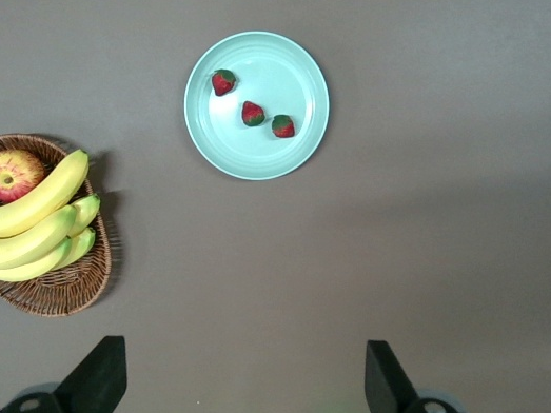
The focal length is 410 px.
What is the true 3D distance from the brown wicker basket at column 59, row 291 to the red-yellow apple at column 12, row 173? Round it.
8 in.
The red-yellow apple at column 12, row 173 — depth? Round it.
21 in.
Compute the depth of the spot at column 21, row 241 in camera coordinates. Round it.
21 in.
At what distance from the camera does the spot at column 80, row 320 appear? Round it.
26 in.
